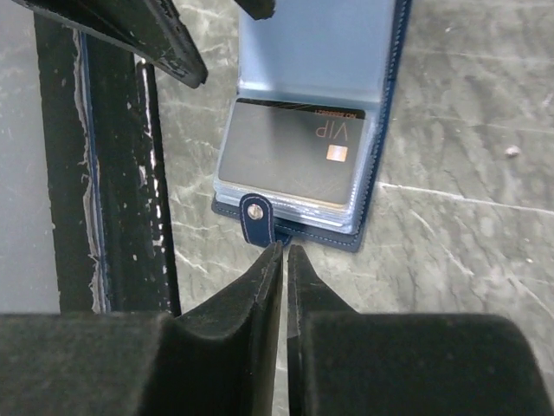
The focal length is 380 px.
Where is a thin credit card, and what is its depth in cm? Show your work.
Location: (293, 142)
Endpoints: (283, 194), (298, 104)
Apparent span = sqrt((298 - 283)^2 + (194 - 104)^2) = 91 px
True span: about 5.4 cm
Distance from the camera = focal length * true span / apparent span = 380 * 5.4 / 91 = 22.5 cm
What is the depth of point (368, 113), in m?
0.21
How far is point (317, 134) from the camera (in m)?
0.22
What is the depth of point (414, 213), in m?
0.21
